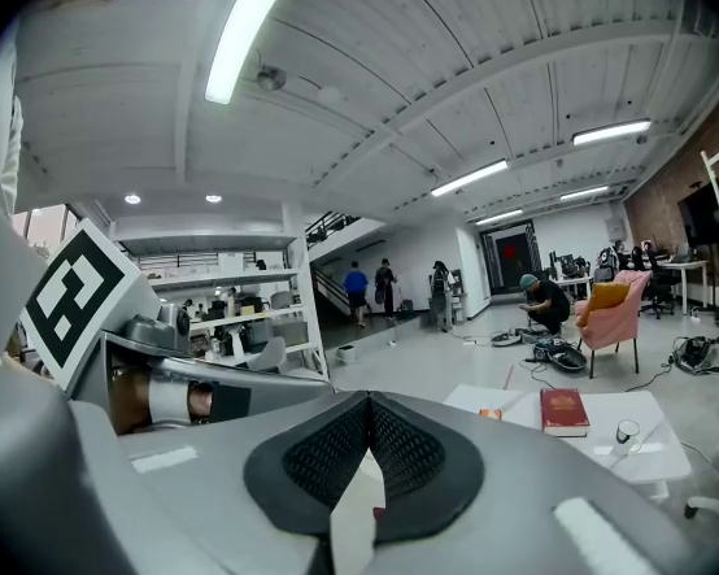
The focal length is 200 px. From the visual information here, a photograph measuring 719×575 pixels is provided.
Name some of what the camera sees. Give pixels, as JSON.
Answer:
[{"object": "red book", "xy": [565, 410]}, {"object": "glass", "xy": [624, 432]}]

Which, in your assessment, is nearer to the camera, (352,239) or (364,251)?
(352,239)

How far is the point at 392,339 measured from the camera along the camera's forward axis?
381.2 cm

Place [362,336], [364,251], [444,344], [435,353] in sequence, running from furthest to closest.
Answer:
[364,251], [362,336], [444,344], [435,353]

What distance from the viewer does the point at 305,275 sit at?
8.463 feet

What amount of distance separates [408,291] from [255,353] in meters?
4.562

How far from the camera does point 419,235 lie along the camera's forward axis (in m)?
5.169

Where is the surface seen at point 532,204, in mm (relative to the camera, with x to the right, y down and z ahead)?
(4532, -2263, 3926)

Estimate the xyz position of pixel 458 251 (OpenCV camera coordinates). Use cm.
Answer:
(244.3, -91.7, 448.9)

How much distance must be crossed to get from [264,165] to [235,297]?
1751 mm

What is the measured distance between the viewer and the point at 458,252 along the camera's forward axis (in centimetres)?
449.0

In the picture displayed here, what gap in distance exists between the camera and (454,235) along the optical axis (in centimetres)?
452.8

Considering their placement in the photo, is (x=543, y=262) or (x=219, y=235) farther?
(x=543, y=262)

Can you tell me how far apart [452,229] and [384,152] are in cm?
298.5

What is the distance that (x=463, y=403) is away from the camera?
79.4 centimetres

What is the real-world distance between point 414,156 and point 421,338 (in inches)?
125.60

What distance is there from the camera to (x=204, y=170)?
6.532 feet

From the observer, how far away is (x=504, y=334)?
241.4 cm
